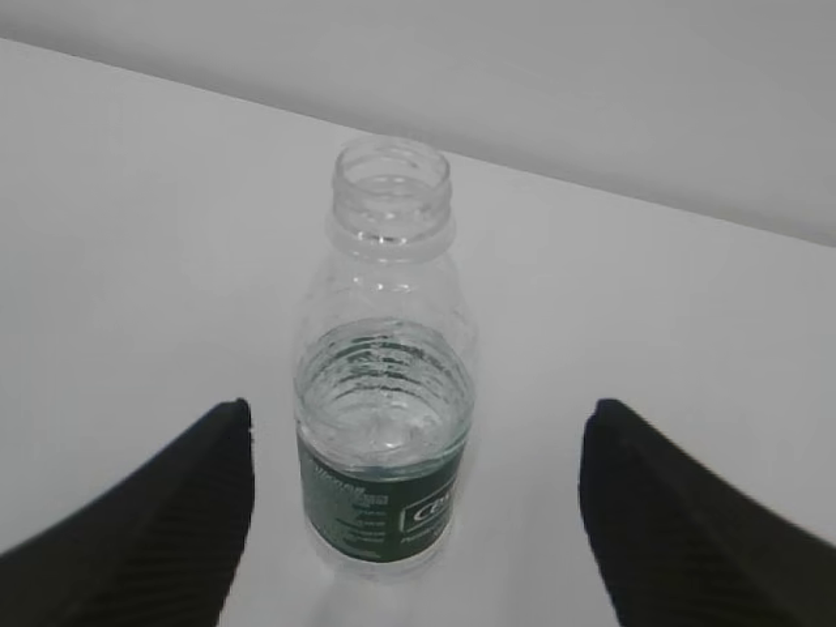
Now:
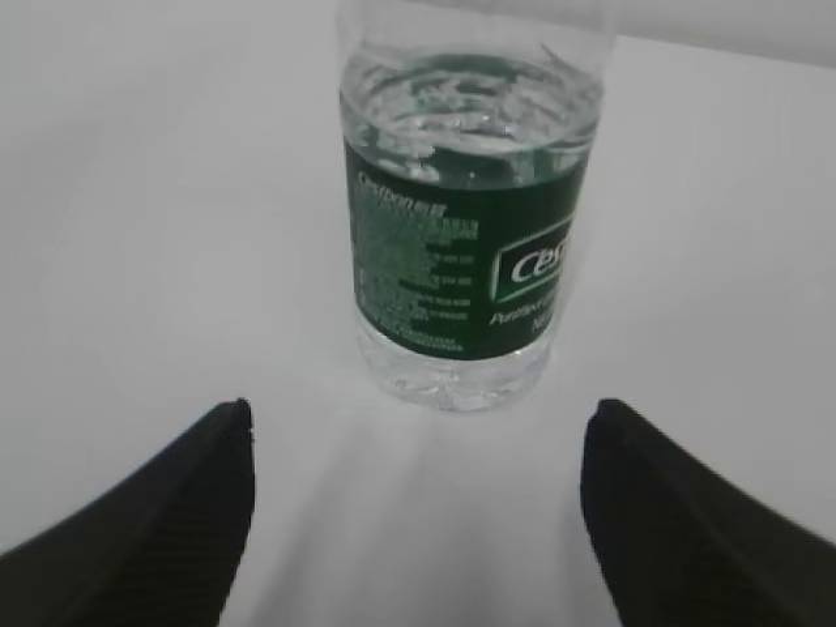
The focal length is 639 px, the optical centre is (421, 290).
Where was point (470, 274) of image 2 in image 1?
[384, 520]
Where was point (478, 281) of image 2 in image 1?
[390, 524]
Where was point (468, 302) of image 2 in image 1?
[384, 533]
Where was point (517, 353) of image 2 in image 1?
[422, 552]
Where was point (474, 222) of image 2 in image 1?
[385, 496]
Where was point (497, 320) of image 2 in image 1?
[405, 540]
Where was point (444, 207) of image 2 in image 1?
[364, 488]
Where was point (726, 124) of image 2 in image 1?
[614, 281]
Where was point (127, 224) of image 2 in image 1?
[119, 396]
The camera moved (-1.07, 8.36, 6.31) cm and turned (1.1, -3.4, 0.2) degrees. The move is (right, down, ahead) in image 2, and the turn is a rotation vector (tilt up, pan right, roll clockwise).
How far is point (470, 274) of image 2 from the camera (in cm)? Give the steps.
In image 1: (384, 520)
Lens distortion: small
Corrected for the turn = (384, 520) rotated by (-1.1, 3.4, -0.2) degrees = (423, 534)
Disparity in y = 534 - 274 = 260 px
Pixels from centre = 534 - 290 = 244 px
Depth = (focal length * move down - pixels from centre * move ahead) / disparity = (639 * 8.36 - 244 * 6.31) / 260 = (5342.04 - 1539.64) / 260 = 3802.4 / 260 = 14.6 cm
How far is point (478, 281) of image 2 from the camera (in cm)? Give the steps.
In image 1: (390, 524)
Lens distortion: small
Corrected for the turn = (390, 524) rotated by (-1.1, 3.4, -0.2) degrees = (429, 538)
Disparity in y = 538 - 281 = 257 px
Pixels from centre = 538 - 290 = 248 px
Depth = (focal length * move down - pixels from centre * move ahead) / disparity = (639 * 8.36 - 248 * 6.31) / 257 = (5342.04 - 1564.88) / 257 = 3777.16 / 257 = 14.7 cm
